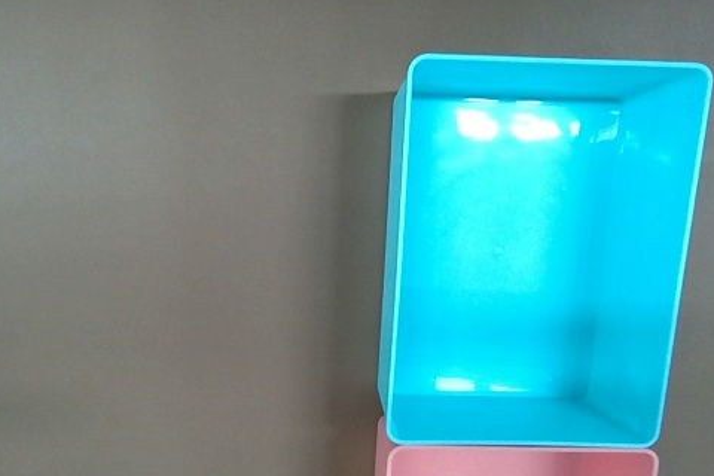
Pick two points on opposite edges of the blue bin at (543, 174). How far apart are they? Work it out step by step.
Actual span ≈ 31.9 cm
Edges: (533, 444), (555, 59)
Span in the image = √((555 − 533)² + (444 − 59)²) = 386 px
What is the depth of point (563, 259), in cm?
57.1
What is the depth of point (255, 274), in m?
0.571
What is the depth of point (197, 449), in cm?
60.2
